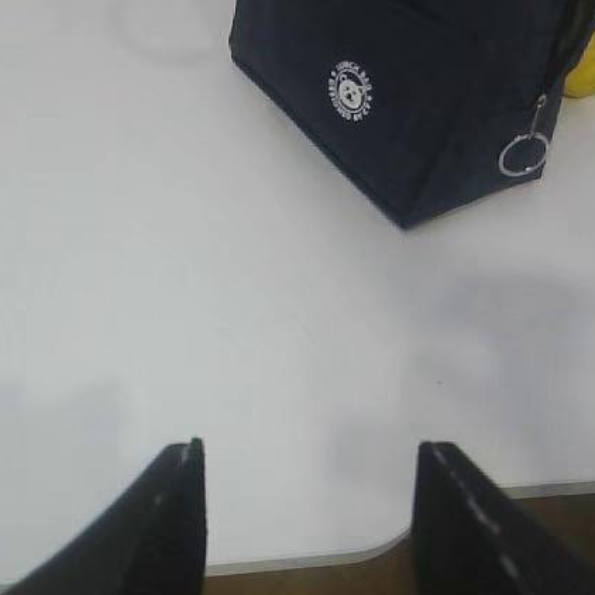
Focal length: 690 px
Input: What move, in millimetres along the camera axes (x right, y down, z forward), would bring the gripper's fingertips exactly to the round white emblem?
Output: (27, -160, 272)
